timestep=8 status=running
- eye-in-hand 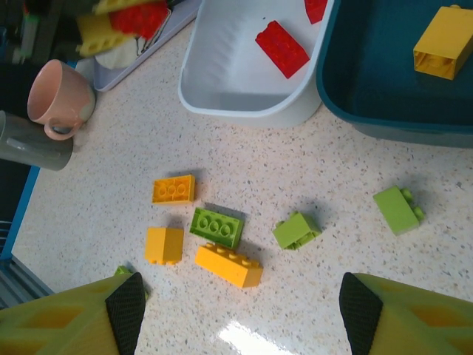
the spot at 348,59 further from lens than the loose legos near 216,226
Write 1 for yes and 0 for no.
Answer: 0
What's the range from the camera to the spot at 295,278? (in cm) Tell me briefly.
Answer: The spot at 295,278 sits about 27.3 cm away.
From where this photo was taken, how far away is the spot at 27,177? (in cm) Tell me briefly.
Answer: 66.3 cm.
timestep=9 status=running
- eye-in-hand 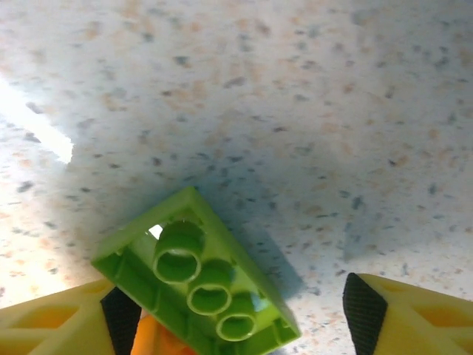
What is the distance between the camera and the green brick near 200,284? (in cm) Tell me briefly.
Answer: Somewhere near 8.3 cm.
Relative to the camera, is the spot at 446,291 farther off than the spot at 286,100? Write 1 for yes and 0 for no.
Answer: 1
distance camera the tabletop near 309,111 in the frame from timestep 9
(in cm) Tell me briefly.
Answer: 7.8 cm or so.
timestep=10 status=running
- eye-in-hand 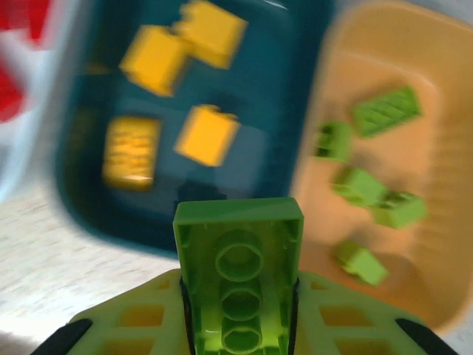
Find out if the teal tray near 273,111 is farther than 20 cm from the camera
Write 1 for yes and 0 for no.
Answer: 1
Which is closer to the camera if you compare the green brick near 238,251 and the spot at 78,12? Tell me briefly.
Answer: The green brick near 238,251, it seems.
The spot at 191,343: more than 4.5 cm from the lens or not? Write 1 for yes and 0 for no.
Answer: 1
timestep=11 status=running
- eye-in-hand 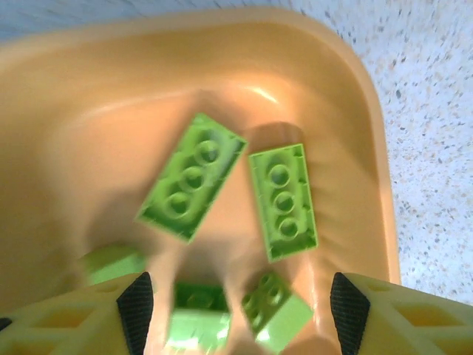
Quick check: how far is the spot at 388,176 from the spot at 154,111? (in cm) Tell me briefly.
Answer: That's roughly 12.0 cm.
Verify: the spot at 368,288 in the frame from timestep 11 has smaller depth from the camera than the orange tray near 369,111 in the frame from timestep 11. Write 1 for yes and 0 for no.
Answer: 1
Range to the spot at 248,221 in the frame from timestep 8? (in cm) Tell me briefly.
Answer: It's roughly 31.4 cm from the lens.
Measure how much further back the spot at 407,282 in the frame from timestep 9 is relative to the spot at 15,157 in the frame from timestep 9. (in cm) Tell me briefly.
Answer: The spot at 407,282 in the frame from timestep 9 is farther by 3.9 cm.
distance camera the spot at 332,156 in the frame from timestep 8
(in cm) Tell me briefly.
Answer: Somewhere near 28.0 cm.
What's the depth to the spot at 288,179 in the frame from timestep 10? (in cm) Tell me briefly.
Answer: 21.7 cm from the camera.
